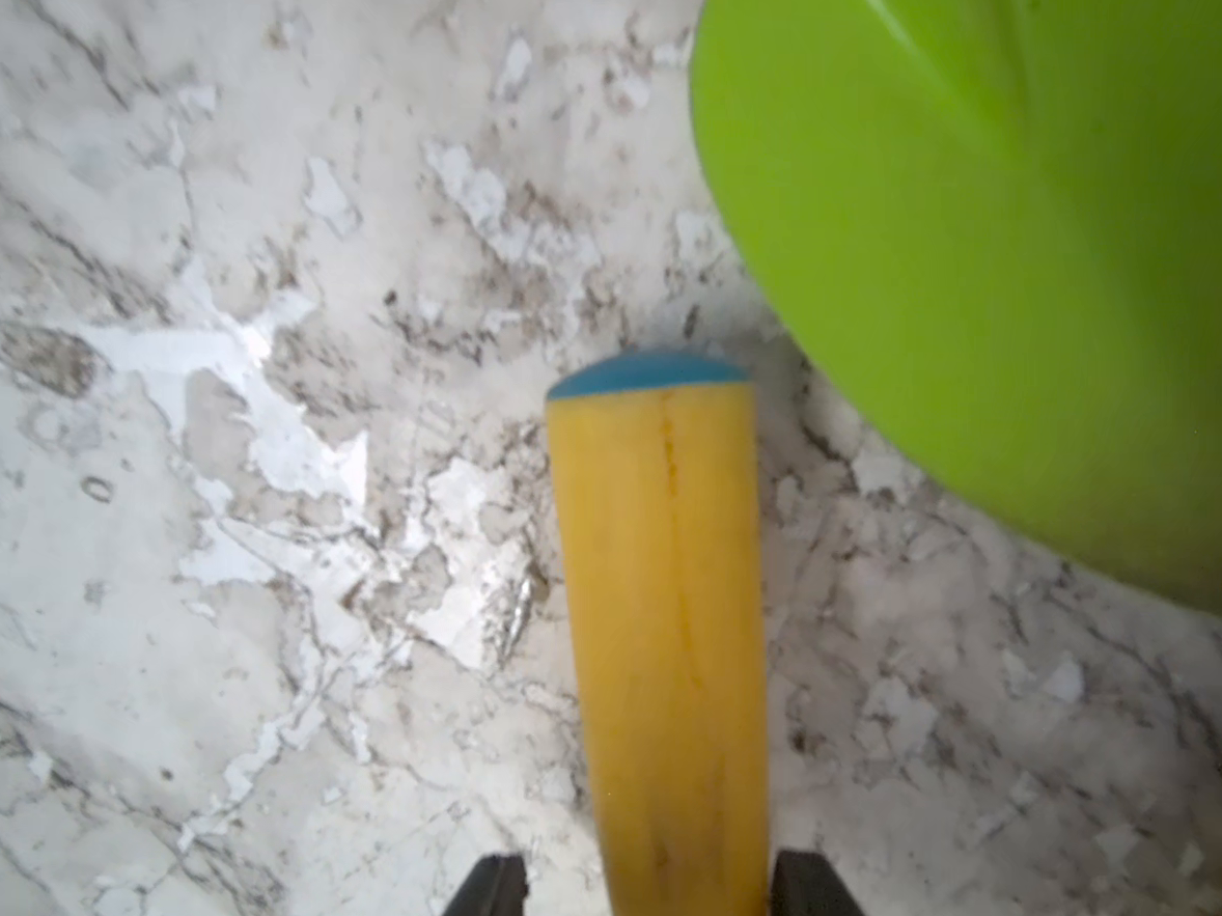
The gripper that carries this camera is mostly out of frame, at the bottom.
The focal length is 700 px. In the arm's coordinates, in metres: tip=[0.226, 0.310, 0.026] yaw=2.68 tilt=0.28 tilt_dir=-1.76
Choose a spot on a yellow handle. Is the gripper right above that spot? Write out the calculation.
Yellow handle: pixel (684, 854)
Where the gripper would land: (634, 904)
Offset right in the image ≈ 0.005 m
Offset up in the image ≈ 0.016 m
Image right, in the arm's axes = (cos(yaw), sin(yaw)) = (cos(2.68), sin(2.68)) = (-0.895, 0.445)
Image up, in the arm's axes = (-sin(yaw), cos(yaw)) = (-0.445, -0.895)
Move = offset right · image right + offset up · image up = 0.005 · (-0.895, 0.445) + 0.016 · (-0.445, -0.895) = (-0.012, -0.012) m
Target = tip + move = (0.226, 0.310) + (-0.012, -0.012) = (0.214, 0.298) m
Distance to move = √((-0.012)² + (-0.012)²) = 0.017 m
Lined up (within 0.02 m)? 0.017 < 0.02, so yes
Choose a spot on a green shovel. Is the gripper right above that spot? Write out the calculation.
Green shovel: pixel (1072, 128)
Where the gripper would land: (634, 904)
Offset right in the image ≈ 0.050 m
Offset up in the image ≈ 0.094 m
Image right, in the arm's axes = (cos(yaw), sin(yaw)) = (cos(2.68), sin(2.68)) = (-0.895, 0.445)
Image up, in the arm's axes = (-sin(yaw), cos(yaw)) = (-0.445, -0.895)
Move = offset right · image right + offset up · image up = 0.050 · (-0.895, 0.445) + 0.094 · (-0.445, -0.895) = (-0.087, -0.062) m
Target = tip + move = (0.226, 0.310) + (-0.087, -0.062) = (0.139, 0.248) m
Distance to move = √((-0.087)² + (-0.062)²) = 0.107 m
Lined up (within 0.02 m)? 0.107 ≥ 0.02, so no
